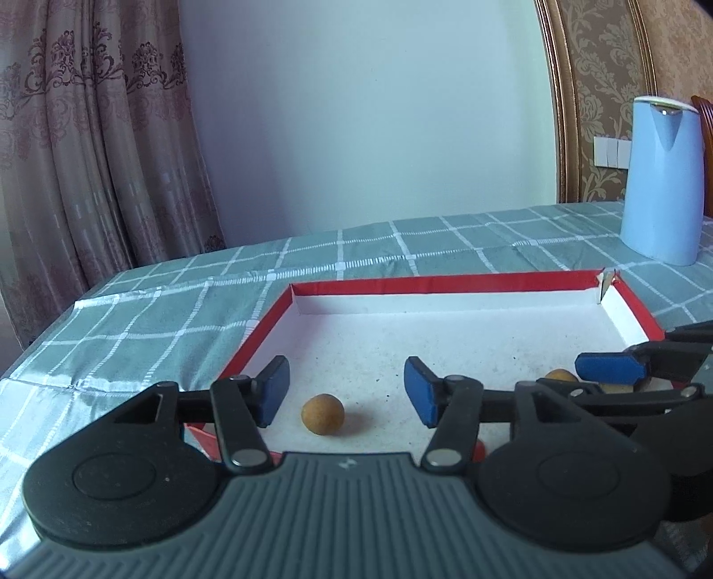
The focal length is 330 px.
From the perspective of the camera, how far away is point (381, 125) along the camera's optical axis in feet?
3.176

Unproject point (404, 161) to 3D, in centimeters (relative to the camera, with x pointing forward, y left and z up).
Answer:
(100.2, -18.4, 38.4)

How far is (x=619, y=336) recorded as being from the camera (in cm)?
21.2

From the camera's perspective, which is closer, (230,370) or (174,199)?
(230,370)

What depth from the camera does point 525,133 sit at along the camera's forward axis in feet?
2.788

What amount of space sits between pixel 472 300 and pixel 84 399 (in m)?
0.390

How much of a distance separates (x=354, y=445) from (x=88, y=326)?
1.432ft

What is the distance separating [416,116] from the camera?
3.044 feet

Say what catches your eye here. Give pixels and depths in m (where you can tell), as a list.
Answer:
- small tan round fruit (322, 413): 0.188 m
- pale blue kettle (664, 178)

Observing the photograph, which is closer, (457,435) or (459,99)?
(457,435)

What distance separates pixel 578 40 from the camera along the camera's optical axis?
581 millimetres

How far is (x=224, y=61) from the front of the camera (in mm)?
951

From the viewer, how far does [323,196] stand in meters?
1.119

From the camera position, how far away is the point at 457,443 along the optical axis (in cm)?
6.5

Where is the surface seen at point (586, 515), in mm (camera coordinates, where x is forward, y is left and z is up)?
(35, -41, -40)

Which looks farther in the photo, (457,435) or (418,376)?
(418,376)

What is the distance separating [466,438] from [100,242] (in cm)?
93.0

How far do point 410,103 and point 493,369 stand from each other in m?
0.931
